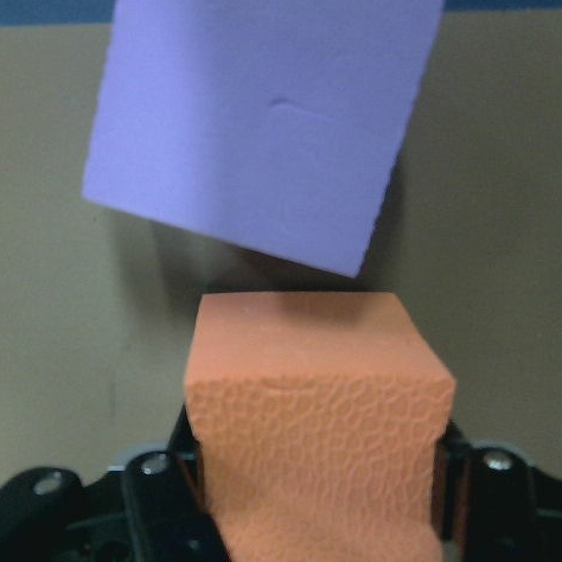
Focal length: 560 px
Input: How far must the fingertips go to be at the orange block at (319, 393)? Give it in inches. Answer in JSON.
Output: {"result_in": 1.6}
